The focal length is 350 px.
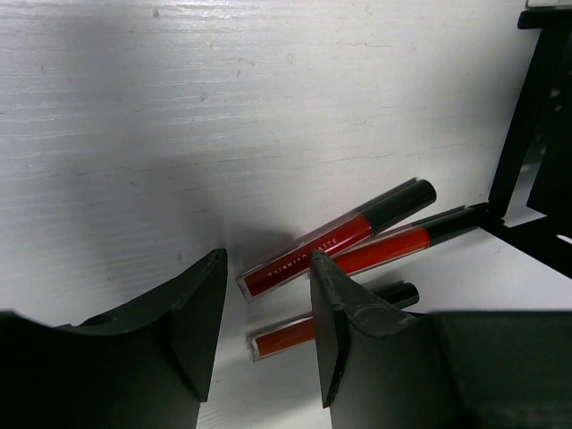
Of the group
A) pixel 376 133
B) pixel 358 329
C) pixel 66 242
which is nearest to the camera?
pixel 358 329

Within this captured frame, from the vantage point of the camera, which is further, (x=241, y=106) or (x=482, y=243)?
(x=482, y=243)

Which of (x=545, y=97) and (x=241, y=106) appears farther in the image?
(x=545, y=97)

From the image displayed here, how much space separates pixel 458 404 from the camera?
0.035 meters

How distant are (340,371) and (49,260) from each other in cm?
10.7

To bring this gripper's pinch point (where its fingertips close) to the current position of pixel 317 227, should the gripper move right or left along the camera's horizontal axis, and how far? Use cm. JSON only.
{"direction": "right", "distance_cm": 2.4}

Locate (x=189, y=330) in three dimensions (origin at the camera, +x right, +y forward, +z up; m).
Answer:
(-0.026, 0.101, -0.032)

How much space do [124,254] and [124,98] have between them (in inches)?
2.28

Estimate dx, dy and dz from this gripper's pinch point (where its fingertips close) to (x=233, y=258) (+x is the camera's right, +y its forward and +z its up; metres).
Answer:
(-0.015, 0.006, -0.001)

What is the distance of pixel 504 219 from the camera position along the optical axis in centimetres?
20.4

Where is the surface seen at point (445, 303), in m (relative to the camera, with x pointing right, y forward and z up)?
(0.117, 0.245, -0.060)

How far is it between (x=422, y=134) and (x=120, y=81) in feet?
0.428

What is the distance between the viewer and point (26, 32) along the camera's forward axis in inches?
3.69

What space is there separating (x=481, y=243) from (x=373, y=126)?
5.19 inches

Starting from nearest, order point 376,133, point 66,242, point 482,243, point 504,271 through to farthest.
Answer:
point 66,242
point 376,133
point 482,243
point 504,271

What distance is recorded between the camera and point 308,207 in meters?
0.158

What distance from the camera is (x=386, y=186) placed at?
171 mm

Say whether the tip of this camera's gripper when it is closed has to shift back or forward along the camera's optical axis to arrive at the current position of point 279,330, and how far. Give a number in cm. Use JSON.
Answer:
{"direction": "forward", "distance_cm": 3.5}

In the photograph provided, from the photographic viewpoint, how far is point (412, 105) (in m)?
0.155

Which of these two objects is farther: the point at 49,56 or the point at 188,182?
the point at 188,182

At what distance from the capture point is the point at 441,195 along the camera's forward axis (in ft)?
0.627

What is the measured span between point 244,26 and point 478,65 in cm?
11.3

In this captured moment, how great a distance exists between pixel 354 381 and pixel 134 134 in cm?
9.9

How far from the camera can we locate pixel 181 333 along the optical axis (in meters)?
0.092

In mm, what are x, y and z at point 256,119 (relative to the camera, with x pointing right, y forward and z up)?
(-9, 130, 37)

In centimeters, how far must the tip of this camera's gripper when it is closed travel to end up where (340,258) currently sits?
4.4

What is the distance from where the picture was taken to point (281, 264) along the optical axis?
6.24 inches
